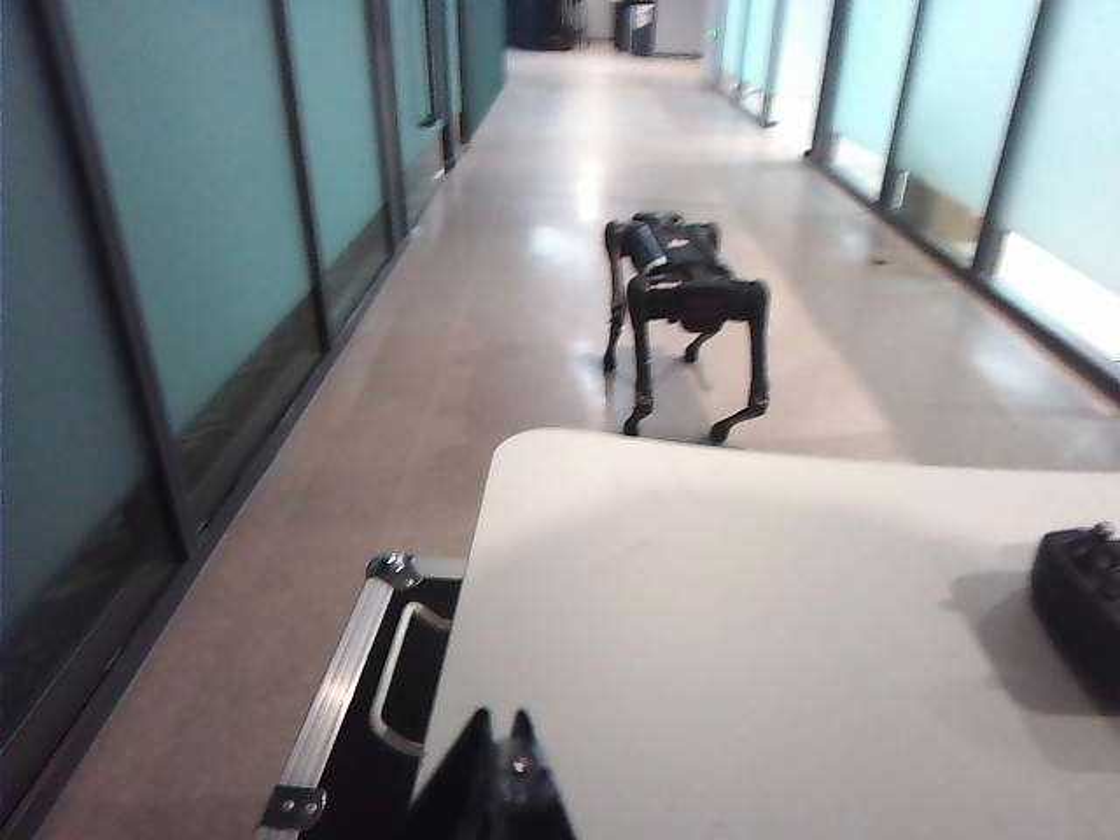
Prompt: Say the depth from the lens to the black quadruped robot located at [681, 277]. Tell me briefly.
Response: Its depth is about 175.7 cm.

